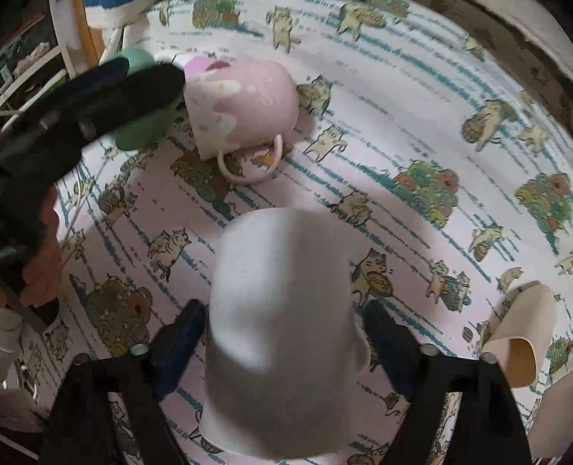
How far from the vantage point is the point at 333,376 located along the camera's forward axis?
79 millimetres

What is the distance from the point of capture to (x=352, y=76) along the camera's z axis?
0.17 meters

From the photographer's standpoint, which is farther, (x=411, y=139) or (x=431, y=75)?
(x=411, y=139)

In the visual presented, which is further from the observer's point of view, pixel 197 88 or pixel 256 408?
pixel 197 88

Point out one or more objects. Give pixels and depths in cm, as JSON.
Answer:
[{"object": "white cup", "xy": [281, 324], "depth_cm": 8.4}]

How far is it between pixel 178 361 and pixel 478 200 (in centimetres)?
26.5

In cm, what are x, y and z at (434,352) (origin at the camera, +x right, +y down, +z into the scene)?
(5.5, 4.4, 6.4)

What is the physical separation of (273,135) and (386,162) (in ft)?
0.39

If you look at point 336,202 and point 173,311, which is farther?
point 336,202

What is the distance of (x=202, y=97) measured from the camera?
146 mm

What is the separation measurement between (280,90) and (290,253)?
14.1cm

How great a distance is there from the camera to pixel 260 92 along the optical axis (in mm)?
159

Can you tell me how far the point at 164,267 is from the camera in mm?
165

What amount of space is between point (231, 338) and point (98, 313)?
0.15 metres

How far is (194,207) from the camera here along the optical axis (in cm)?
19.0

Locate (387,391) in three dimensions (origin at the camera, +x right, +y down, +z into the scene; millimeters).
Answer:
(79, 122, 136)

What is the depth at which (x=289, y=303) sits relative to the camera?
8.8 cm

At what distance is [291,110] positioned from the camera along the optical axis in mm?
179
